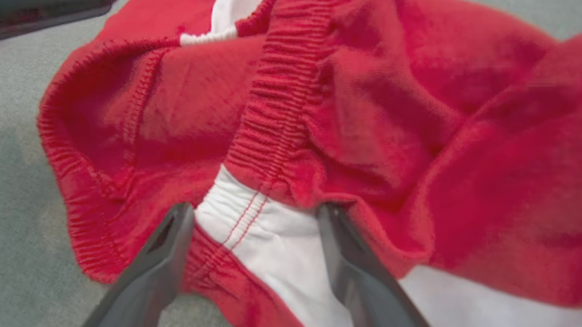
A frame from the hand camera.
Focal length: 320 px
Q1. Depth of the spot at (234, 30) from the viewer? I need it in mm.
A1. 125 mm.

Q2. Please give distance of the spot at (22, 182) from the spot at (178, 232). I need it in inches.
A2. Close to 5.6 in.

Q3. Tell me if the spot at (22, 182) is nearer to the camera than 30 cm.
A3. Yes

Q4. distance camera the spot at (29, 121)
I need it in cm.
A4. I'd say 19.1 cm.

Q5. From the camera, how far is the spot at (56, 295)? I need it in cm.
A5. 12.8 cm, roughly.

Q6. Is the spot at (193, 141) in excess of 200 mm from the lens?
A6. No

